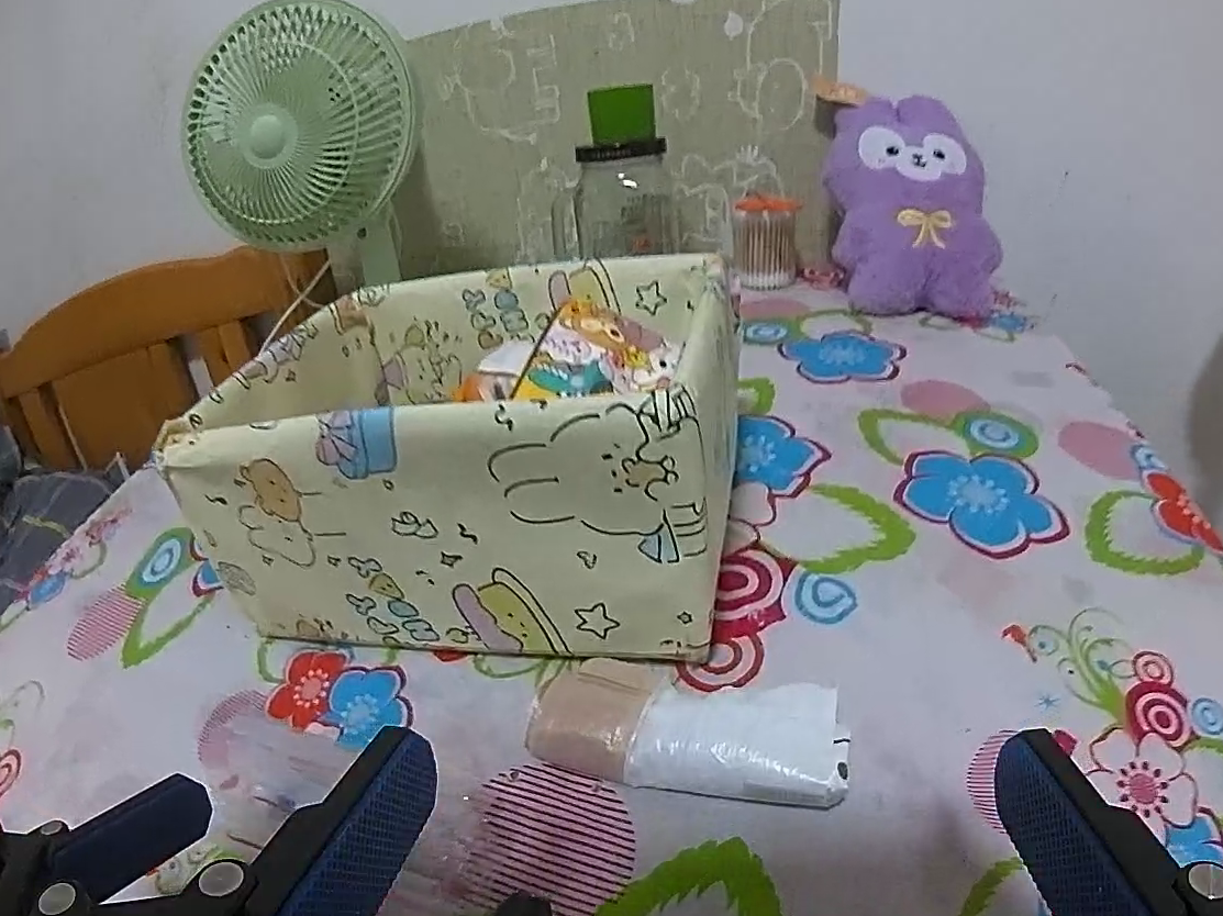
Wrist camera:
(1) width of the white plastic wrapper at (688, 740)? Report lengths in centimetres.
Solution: About 3.0 centimetres
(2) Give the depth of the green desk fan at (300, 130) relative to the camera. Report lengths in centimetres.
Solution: About 35.1 centimetres
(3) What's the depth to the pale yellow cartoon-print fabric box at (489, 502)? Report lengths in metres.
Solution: About 0.184 metres
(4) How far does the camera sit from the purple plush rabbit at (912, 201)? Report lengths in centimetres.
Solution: About 45.9 centimetres
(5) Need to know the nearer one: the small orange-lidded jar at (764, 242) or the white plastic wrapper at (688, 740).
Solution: The white plastic wrapper
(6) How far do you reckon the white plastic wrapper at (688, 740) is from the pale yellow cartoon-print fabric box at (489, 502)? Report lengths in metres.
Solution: About 0.087 metres
